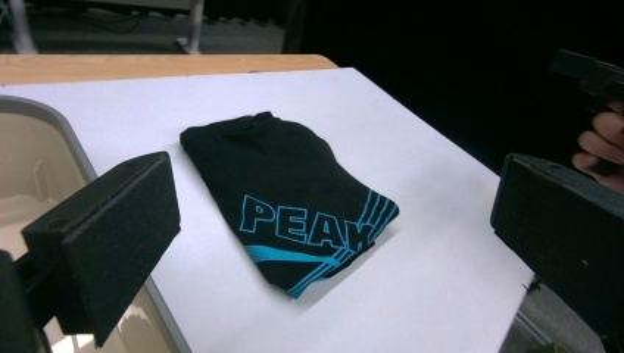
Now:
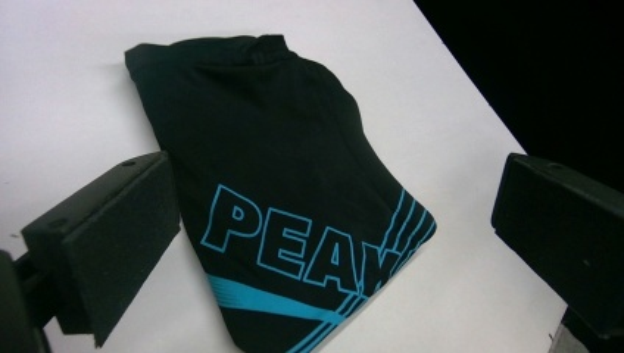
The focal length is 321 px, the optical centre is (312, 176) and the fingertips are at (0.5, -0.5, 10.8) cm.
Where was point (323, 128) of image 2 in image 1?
[305, 160]
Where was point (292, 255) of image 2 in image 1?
[297, 231]
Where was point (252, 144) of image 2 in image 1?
[261, 173]
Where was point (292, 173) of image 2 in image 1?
[290, 186]
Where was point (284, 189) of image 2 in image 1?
[286, 195]
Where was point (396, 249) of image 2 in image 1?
[369, 222]
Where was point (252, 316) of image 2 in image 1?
[277, 263]
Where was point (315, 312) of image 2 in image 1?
[318, 258]
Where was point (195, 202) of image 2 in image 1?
[232, 207]
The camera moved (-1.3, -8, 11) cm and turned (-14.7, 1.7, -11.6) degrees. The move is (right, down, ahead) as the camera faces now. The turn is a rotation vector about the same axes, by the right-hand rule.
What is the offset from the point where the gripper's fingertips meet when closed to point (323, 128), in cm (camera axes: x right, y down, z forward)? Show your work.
Match in image 1: (305, 160)
Lens distortion: small
Corrected for the turn = (305, 160) rotated by (14.7, -1.7, 11.6) degrees = (307, 73)
Shift in y = 73 − 128 = -55 px
Pixels from centre = 73 − 176 = -103 px
Depth = (focal length × move down − pixels from centre × move ahead) / shift = (321 × (-8) − (-103) × 11) / (-55) = (-2568 − (-1133)) / (-55) = -1435 / (-55) = 26.1 cm
Right of the camera = (x − centre x) × depth / focal length = (323 − 312) × 26.1 / 321 = 0.9 cm
Down from the camera = (y − centre y) × depth / focal length = (128 − 176) × 26.1 / 321 = -3.9 cm
Offset = (right, down, depth) − fingertips = (0.9, -3.9, 26.1) − (0.5, -0.5, 10.8) = (0.4, -3.4, 15.3) cm
Would the fingertips close on that exact spot? no
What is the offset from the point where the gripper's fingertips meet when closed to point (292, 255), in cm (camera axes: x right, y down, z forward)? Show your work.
Match in image 1: (297, 231)
Lens distortion: small
Corrected for the turn = (297, 231) rotated by (14.7, -1.7, 11.6) degrees = (285, 144)
Shift in y = 144 − 255 = -111 px
Pixels from centre = 144 − 176 = -32 px
Depth = (focal length × move down − pixels from centre × move ahead) / shift = (321 × (-8) − (-32) × 11) / (-111) = (-2568 − (-352)) / (-111) = -2216 / (-111) = 20.0 cm
Right of the camera = (x − centre x) × depth / focal length = (292 − 312) × 20.0 / 321 = -1.2 cm
Down from the camera = (y − centre y) × depth / focal length = (255 − 176) × 20.0 / 321 = 4.9 cm
Offset = (right, down, depth) − fingertips = (-1.2, 4.9, 20.0) − (0.5, -0.5, 10.8) = (-1.7, 5.4, 9.2) cm
Would the fingertips close on that exact spot? no
